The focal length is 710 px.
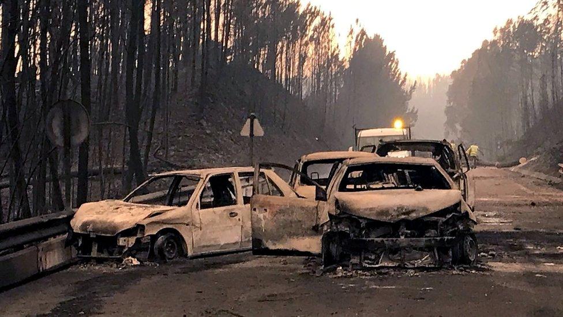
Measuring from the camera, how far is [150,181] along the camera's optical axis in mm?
11570

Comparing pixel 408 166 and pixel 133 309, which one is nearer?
pixel 133 309

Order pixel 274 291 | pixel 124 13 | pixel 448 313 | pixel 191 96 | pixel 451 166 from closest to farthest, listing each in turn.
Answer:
pixel 448 313 < pixel 274 291 < pixel 451 166 < pixel 124 13 < pixel 191 96

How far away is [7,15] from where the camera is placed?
59.3 feet

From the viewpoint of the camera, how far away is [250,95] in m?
65.4

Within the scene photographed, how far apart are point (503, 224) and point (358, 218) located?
740 centimetres

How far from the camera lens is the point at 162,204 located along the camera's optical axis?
13086 millimetres

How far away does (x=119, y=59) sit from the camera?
132 ft

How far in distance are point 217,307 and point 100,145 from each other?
45.1 ft

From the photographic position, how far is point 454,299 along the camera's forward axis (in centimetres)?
730

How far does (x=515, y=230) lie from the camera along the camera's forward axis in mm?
13844

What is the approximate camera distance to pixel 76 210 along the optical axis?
37.2 ft

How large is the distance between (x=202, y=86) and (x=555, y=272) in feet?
123

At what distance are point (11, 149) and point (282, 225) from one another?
6.44 metres

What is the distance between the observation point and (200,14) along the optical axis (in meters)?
49.7

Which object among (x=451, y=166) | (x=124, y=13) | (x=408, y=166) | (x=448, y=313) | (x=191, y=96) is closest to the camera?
(x=448, y=313)

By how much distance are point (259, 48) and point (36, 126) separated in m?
54.8

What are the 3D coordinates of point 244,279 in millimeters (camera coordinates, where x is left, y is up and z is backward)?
(467, -1519, -8914)

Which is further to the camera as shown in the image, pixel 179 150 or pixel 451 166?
pixel 179 150

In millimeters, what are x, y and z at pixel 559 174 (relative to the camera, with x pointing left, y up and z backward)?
(-13679, -795, -35000)

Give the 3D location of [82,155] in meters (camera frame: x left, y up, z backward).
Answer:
(4.24, 0.07, -15.17)

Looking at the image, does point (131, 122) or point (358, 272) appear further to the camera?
point (131, 122)

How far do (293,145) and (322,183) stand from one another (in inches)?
1824
